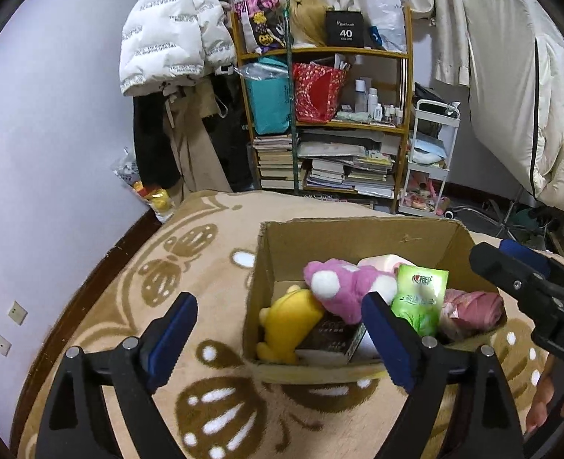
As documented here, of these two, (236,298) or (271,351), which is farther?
(236,298)

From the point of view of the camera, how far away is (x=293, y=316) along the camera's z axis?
19.3cm

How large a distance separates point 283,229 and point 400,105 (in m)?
0.943

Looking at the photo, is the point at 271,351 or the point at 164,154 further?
the point at 164,154

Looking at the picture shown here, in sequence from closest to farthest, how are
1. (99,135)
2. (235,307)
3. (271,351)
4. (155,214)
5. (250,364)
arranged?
(250,364) → (271,351) → (235,307) → (99,135) → (155,214)

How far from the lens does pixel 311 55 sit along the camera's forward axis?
0.719 meters

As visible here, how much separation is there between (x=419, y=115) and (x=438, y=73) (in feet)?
1.009

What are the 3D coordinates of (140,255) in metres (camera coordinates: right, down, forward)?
(-0.297, 0.053, 0.413)

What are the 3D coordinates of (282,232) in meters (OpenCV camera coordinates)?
(0.000, 0.003, 0.243)

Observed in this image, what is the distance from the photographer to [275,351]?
0.560ft

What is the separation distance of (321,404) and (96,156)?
1173 millimetres

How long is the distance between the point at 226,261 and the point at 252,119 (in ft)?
2.561

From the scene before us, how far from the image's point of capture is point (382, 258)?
230 mm

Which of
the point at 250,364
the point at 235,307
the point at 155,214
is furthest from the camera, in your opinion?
the point at 155,214

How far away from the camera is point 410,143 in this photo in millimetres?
798

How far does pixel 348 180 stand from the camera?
3.395 feet

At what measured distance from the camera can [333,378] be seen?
0.168 meters

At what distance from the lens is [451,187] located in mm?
1081

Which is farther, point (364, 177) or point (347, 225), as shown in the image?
point (364, 177)

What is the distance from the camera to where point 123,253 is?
3.305 feet

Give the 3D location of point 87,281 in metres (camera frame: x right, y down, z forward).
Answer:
(-0.946, 0.252, 0.798)

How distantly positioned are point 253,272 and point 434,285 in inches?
6.55

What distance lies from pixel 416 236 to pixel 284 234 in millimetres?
157
